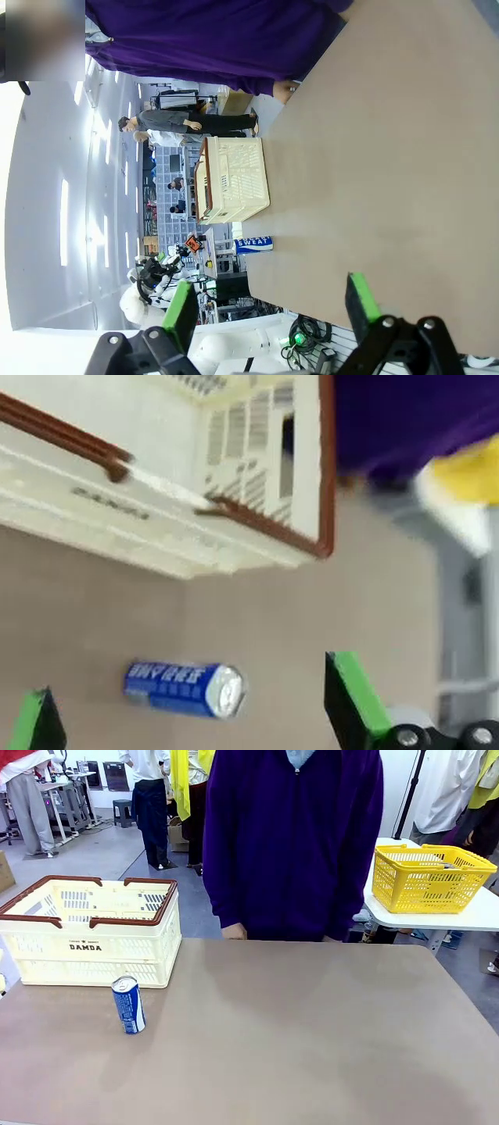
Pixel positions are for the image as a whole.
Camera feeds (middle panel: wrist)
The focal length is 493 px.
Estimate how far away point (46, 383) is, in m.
0.497
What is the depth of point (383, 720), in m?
0.099
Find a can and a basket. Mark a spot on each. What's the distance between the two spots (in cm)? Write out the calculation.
Can: at (183, 690), depth ≈ 43.4 cm
Basket: at (29, 426), depth ≈ 26.4 cm
Offset across the image ≈ 21.6 cm
Depth offset = 43.4 - 26.4 = 17.0 cm
Distance = √(offset across the image² + depth offset²) = √(21.6² + 17.0²) = 27.5 cm
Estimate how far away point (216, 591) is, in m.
0.616
